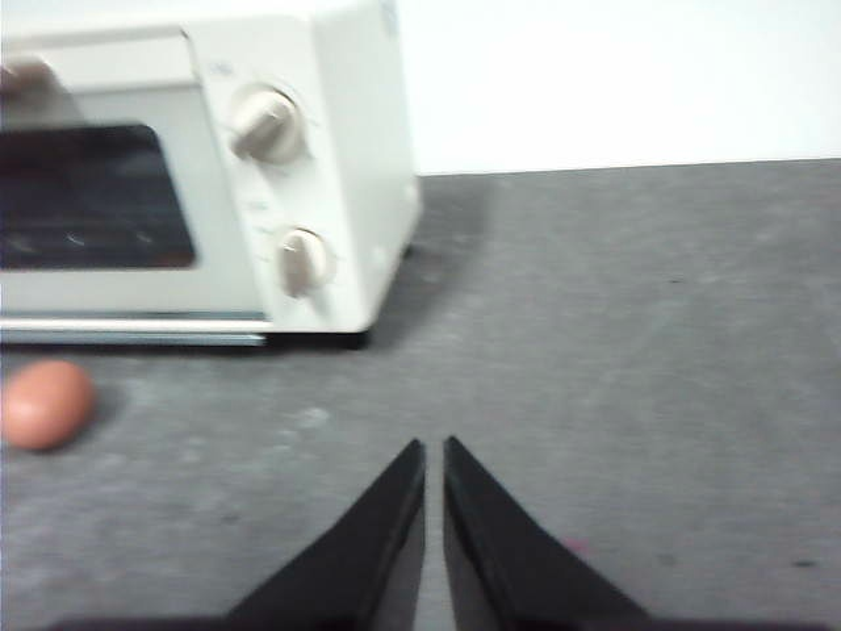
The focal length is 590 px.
Spin the picture half a turn in its own plane. Which side of the egg @ 46,406 is the oven @ 212,172 on then, left or right?
Answer: left
To bring the egg @ 46,406 and the gripper together by moving only the egg @ 46,406, which way should it go in the camera view: right or left?
Answer: right
Turn the image upside down: which of the oven @ 212,172 or the egg @ 46,406 would now appear lower?
Answer: the oven
